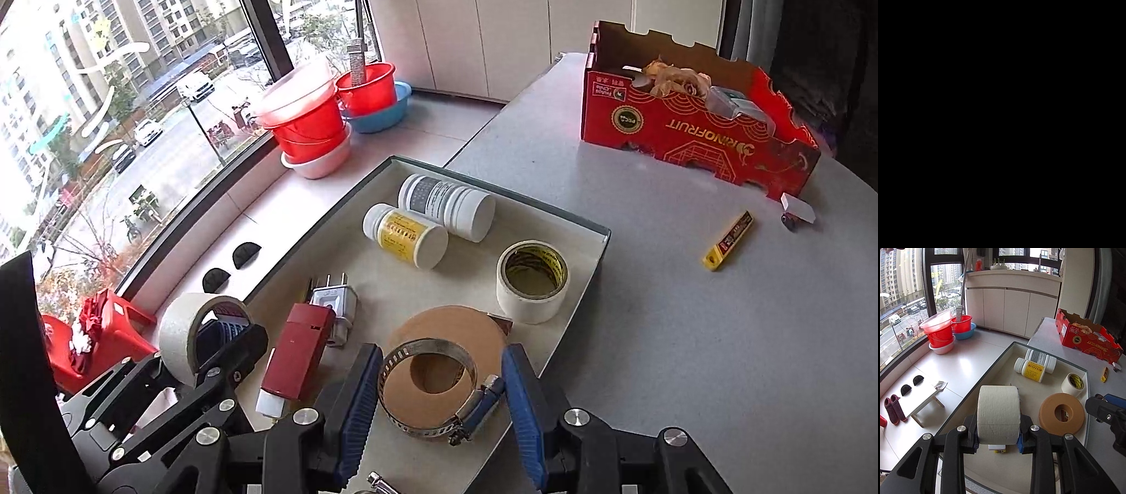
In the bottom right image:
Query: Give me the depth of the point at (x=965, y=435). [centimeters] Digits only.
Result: 7.0
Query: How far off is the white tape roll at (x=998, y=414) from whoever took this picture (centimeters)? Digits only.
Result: 7.4
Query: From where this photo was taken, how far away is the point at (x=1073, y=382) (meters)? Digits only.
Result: 0.229
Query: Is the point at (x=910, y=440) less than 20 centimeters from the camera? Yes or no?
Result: no
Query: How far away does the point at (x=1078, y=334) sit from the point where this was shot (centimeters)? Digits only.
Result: 32.6
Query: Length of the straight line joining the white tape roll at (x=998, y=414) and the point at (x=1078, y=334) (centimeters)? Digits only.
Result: 39.6
